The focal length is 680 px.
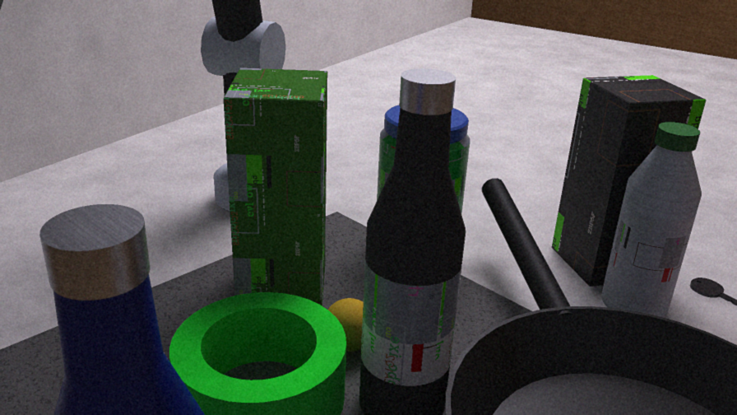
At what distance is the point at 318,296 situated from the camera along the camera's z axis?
0.549 m

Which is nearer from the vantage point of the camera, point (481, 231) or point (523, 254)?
point (523, 254)

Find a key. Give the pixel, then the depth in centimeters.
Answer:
(710,289), 61.4 centimeters

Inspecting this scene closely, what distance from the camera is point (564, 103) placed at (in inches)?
43.22

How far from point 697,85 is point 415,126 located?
3.406 ft

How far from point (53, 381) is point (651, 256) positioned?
0.459 meters

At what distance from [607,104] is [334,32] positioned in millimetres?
740

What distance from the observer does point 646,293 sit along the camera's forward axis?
56.0cm

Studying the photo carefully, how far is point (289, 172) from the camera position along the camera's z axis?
499 mm

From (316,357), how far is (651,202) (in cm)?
28.6

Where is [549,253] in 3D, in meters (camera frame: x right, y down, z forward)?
(0.176, 0.045, 0.668)

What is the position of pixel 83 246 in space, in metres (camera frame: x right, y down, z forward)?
(-0.083, 0.011, 0.198)

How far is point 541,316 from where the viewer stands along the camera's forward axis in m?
0.499

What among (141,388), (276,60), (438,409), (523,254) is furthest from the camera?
(276,60)

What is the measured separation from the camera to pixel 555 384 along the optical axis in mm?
491

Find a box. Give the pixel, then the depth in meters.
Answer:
(277, 180), 0.502 meters

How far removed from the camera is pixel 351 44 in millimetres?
1279

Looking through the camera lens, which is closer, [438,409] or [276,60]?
[438,409]

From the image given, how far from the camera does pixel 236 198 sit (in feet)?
1.665

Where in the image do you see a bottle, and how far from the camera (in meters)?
(655,225), 0.534 meters
